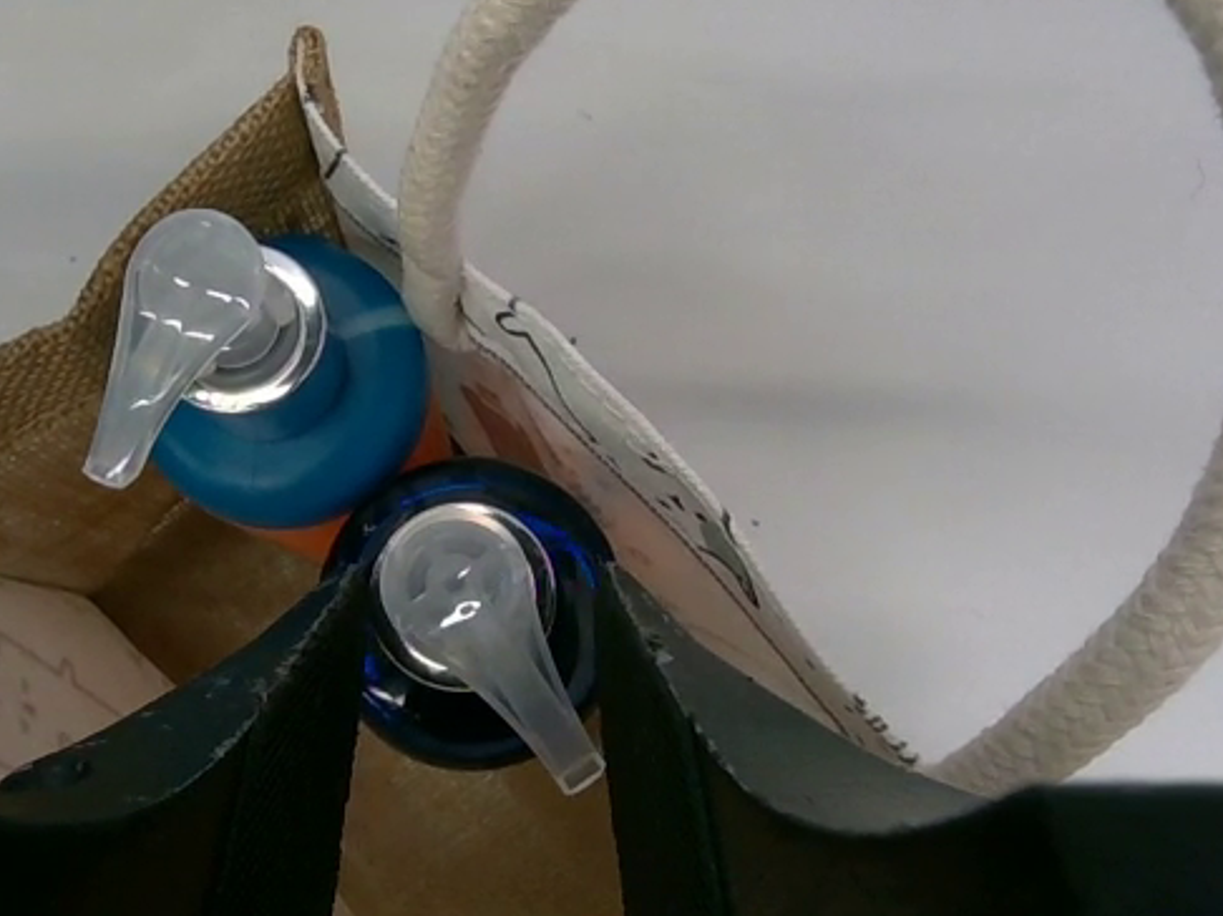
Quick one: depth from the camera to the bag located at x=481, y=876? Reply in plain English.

Close to 28.4 centimeters.

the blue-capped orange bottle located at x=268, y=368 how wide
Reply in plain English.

The blue-capped orange bottle located at x=268, y=368: about 5.4 centimeters.

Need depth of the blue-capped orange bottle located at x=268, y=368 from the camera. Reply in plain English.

Around 15.4 centimeters.

